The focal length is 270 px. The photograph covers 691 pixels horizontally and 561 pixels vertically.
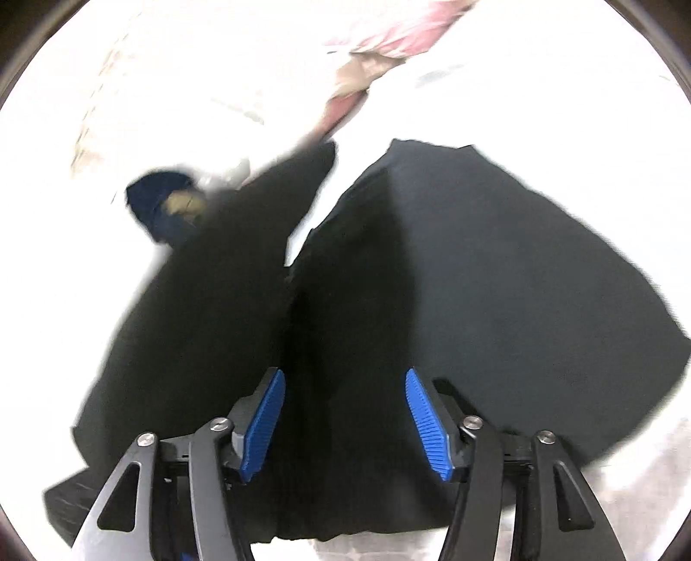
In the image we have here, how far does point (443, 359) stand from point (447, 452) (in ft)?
0.232

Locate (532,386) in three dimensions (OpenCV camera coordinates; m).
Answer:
(0.082, 0.037, 0.092)

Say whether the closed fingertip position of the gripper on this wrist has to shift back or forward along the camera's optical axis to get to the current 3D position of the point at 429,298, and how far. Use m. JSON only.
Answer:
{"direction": "forward", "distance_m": 0.023}

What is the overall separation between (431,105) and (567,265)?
31.5 cm

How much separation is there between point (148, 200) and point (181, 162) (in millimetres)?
446

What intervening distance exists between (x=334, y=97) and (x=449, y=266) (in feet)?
2.156

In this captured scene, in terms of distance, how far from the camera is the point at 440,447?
0.227 feet

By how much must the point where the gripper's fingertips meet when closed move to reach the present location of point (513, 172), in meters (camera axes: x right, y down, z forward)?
(0.124, -0.134, 0.025)

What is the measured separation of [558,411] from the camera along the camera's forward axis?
7.8cm

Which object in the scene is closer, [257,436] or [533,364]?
[257,436]

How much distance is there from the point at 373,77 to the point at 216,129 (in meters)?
1.836

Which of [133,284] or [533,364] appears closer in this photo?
[533,364]

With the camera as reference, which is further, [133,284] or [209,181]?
[209,181]

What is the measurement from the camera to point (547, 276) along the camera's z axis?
0.339 feet

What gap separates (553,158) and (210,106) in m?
2.417

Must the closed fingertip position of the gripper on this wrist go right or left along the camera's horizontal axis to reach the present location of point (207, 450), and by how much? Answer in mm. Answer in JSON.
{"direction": "left", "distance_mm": 40}

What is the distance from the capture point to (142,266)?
165.7 centimetres

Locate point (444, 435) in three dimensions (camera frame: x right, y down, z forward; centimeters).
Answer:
(2.9, 4.0, 6.9)

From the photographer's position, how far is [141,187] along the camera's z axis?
5.691 ft

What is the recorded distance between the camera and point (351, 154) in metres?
0.440

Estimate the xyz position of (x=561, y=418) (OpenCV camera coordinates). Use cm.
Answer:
(8.8, 4.8, 7.5)

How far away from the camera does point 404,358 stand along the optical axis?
14.4 centimetres

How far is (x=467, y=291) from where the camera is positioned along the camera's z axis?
0.452 ft

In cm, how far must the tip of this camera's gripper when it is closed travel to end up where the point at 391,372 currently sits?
2.9

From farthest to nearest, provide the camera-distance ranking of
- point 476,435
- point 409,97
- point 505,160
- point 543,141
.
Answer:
point 409,97
point 505,160
point 543,141
point 476,435

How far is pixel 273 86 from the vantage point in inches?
25.03

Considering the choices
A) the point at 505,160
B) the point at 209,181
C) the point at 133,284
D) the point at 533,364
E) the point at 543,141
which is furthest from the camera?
the point at 209,181
